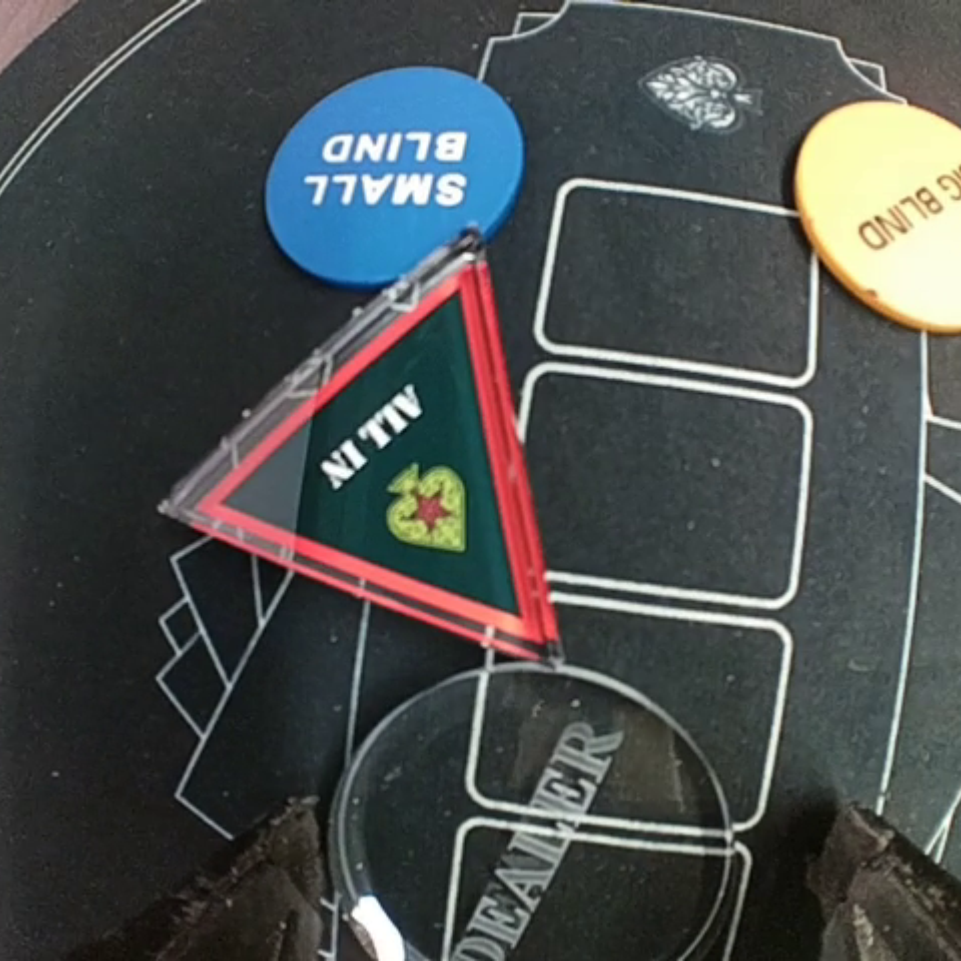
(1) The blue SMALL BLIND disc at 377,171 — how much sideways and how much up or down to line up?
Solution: 36 millimeters to the left, then 96 millimeters up
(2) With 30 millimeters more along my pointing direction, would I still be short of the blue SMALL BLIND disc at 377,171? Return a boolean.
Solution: true
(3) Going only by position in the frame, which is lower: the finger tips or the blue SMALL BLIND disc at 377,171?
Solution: the finger tips
